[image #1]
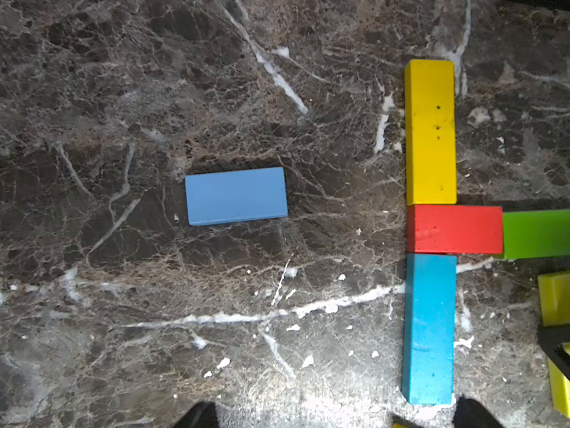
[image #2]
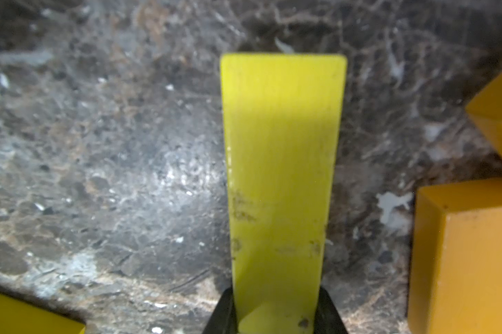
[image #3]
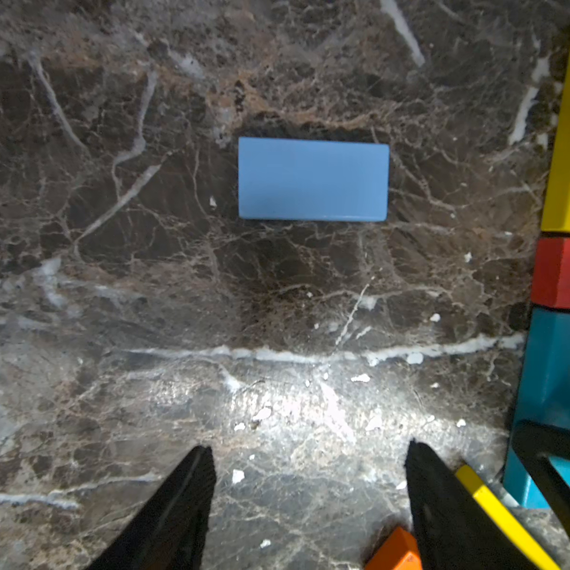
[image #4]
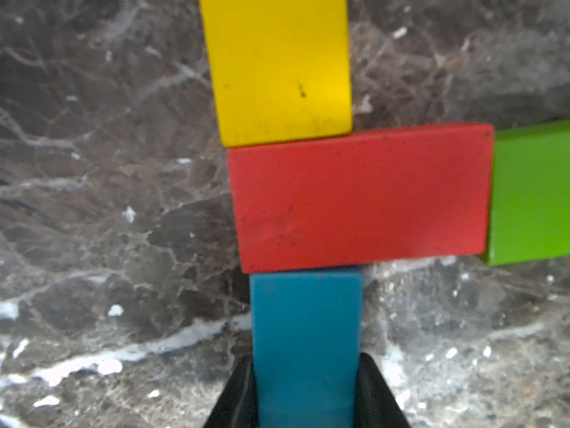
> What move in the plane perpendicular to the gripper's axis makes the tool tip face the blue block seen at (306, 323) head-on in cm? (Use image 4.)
right: 0.1 and up: 2.7
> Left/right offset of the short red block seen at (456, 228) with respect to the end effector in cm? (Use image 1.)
right: 8.1
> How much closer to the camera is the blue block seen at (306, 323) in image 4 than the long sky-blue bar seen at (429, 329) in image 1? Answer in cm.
12.9
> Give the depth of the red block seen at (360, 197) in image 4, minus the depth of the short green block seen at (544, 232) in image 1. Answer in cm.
-14.6
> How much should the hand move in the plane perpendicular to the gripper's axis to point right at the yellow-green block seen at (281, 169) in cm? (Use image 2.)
right: 0.2 and up: 5.9
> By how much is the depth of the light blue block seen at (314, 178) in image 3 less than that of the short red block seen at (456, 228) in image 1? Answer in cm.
8.2
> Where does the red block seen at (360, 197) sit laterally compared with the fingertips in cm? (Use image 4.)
right: 1.4
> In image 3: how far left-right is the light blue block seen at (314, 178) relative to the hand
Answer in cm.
right: 0.3
